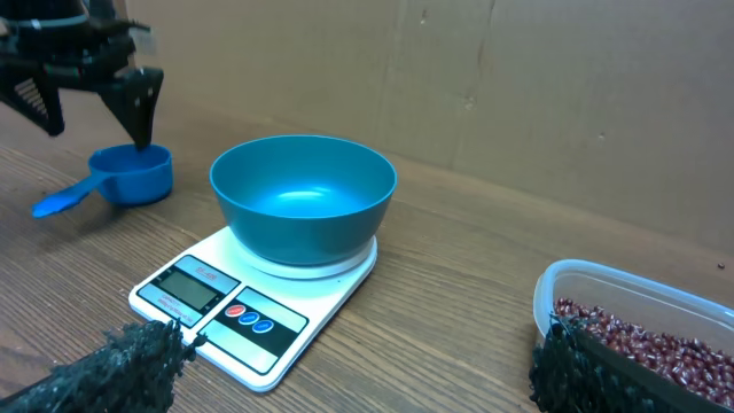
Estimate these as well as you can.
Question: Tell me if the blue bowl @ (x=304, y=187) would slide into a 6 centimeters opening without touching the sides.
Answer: No.

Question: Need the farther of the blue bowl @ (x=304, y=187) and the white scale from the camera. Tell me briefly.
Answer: The blue bowl, I'd say.

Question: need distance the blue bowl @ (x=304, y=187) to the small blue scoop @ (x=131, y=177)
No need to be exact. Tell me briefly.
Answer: Just about 20 centimeters.

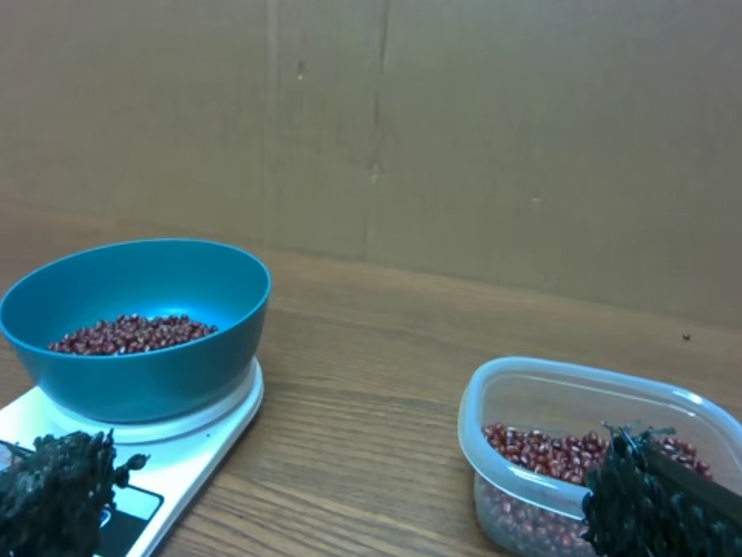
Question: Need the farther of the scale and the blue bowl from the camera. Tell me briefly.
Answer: The blue bowl, I'd say.

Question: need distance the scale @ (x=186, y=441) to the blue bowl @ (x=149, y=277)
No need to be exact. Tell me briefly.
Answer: Just about 15 centimeters.

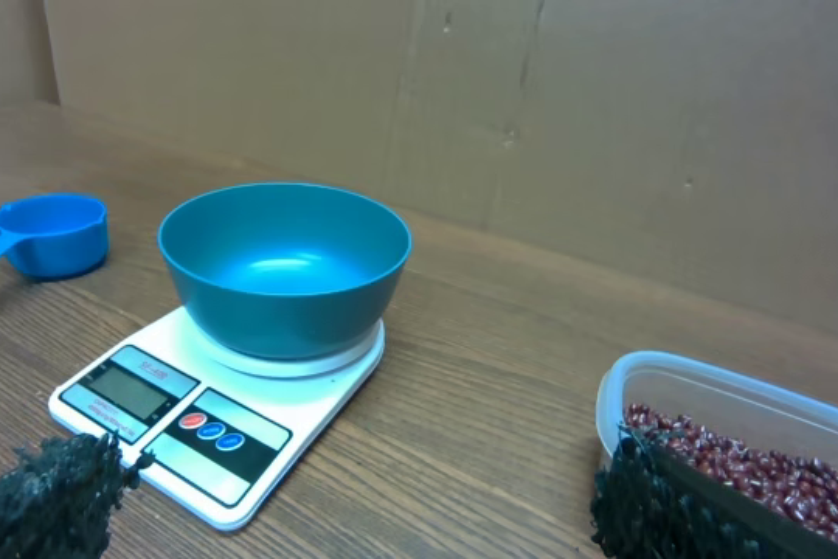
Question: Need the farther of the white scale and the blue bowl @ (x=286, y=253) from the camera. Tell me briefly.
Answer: The blue bowl, I'd say.

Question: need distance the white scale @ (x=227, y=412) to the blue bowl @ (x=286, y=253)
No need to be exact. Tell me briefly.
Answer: Just about 15 centimeters.

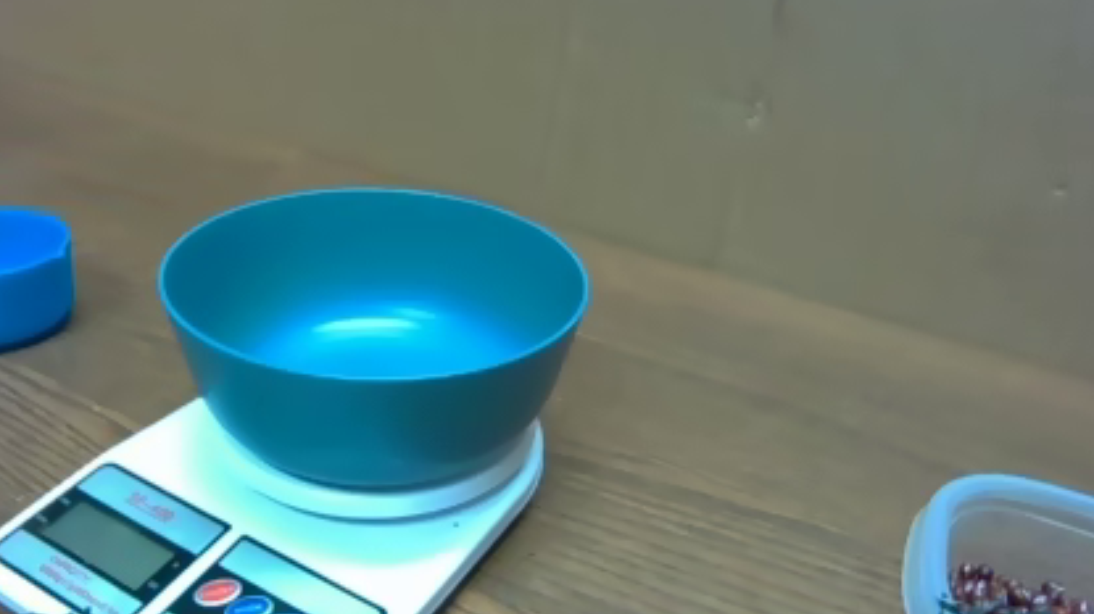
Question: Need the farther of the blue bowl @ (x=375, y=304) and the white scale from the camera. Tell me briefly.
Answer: The blue bowl, I'd say.

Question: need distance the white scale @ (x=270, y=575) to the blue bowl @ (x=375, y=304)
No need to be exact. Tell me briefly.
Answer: Just about 16 centimeters.

